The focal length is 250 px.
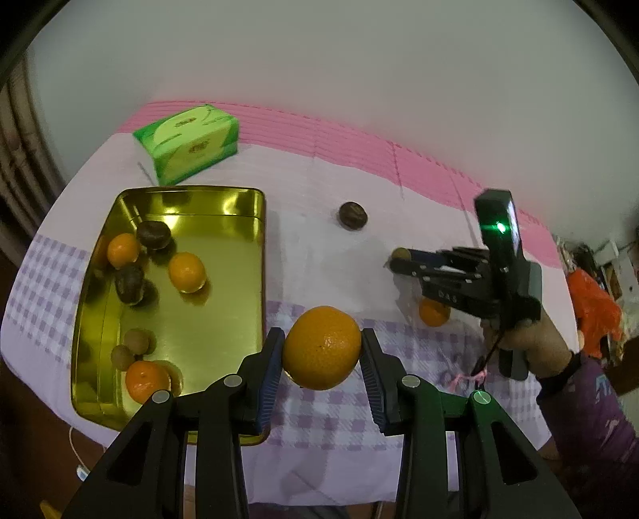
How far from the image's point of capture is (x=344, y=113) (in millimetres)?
417

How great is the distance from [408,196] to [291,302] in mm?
273

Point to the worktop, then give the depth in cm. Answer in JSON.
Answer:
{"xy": [319, 223], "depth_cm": 30.0}

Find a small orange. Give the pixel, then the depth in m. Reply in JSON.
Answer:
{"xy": [433, 313], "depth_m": 0.256}

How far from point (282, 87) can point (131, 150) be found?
11.98 inches

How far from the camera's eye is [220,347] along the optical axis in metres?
0.205

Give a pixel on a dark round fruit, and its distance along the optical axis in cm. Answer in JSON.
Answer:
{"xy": [352, 215], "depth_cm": 29.5}

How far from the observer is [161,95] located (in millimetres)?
361

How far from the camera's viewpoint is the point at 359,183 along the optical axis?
0.360 m

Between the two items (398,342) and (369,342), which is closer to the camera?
(369,342)

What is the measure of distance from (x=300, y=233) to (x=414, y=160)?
32.9 cm

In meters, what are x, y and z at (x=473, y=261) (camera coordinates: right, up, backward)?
(0.175, 0.011, -0.241)

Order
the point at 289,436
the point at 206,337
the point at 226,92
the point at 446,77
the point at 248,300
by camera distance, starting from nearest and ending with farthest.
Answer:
1. the point at 289,436
2. the point at 206,337
3. the point at 248,300
4. the point at 446,77
5. the point at 226,92

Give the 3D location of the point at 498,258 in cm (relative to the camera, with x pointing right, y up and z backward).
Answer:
(14.8, 1.1, -16.5)

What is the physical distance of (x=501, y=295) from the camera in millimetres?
171

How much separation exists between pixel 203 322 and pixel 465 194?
52.6cm

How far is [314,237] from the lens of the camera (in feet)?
0.942

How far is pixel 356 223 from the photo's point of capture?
0.977 ft

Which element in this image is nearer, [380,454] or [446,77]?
[380,454]

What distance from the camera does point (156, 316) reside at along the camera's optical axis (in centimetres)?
19.8

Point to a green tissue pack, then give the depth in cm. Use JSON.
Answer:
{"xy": [189, 142], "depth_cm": 24.3}
